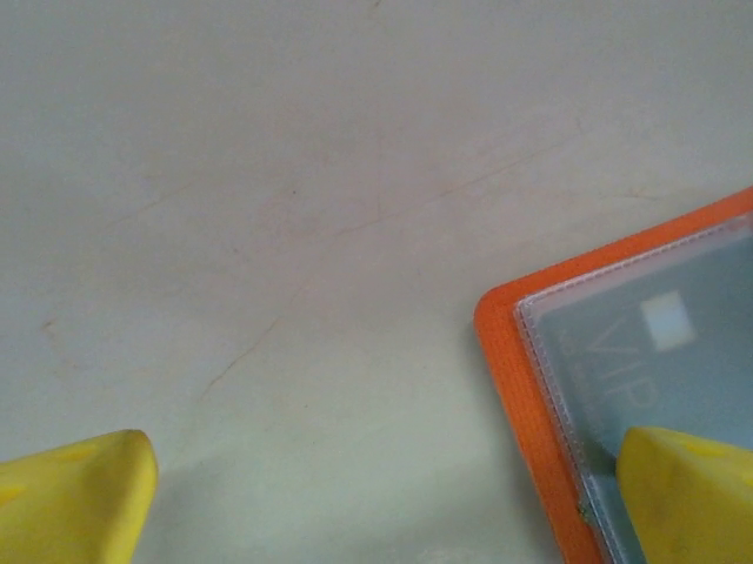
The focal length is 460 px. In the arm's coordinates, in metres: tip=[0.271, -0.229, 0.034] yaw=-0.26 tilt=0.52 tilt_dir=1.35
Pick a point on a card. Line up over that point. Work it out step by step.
Card: pixel (659, 354)
Going straight down, the gripper lands at: (386, 430)
Offset right in the picture ≈ 0.065 m
Offset up in the picture ≈ 0.017 m
Picture right, in the arm's axes = (cos(yaw), sin(yaw)) = (cos(-0.26), sin(-0.26)) = (0.966, -0.257)
Picture up, in the arm's axes = (-sin(yaw), cos(yaw)) = (0.257, 0.966)
Move = offset right × picture right + offset up × picture up = 0.065 × (0.966, -0.257) + 0.017 × (0.257, 0.966) = (0.067, 0.000) m
Target = tip + move = (0.271, -0.229) + (0.067, 0.000) = (0.338, -0.229) m
Length of the move = √(0.067² + 0.000²) = 0.067 m
Lined up already (within 0.02 m)? 0.067 ≥ 0.02, so no
